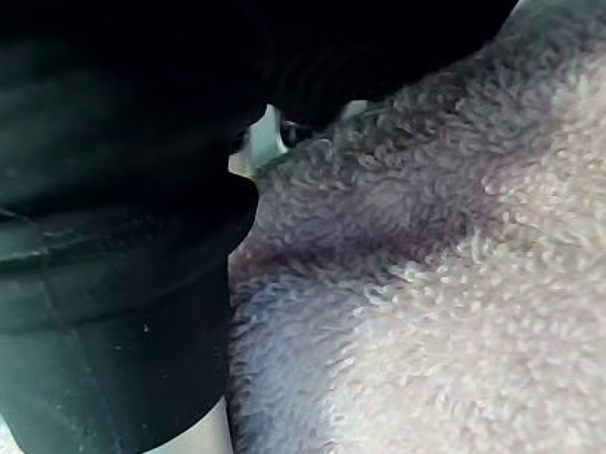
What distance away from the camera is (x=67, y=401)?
0.062 meters

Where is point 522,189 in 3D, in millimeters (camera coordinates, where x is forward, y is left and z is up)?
(70, -33, 6)

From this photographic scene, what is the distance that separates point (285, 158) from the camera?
8.7cm

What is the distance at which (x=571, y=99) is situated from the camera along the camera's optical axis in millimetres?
72

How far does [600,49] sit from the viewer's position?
0.240 ft

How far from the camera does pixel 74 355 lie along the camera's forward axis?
0.063 m

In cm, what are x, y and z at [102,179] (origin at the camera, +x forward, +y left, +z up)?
(6.1, 2.9, 0.7)

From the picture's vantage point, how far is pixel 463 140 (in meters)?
0.072

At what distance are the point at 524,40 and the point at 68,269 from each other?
0.256 feet

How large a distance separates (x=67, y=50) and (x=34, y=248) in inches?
1.06

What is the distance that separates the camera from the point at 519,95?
0.239 ft

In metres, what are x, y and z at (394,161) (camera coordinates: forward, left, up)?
(0.075, -0.015, 0.011)

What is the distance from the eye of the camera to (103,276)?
0.063m

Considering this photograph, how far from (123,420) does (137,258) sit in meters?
0.025

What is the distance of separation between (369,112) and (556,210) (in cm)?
3.2

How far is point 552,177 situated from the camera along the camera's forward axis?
7.0 centimetres

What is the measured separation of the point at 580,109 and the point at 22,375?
0.094 m
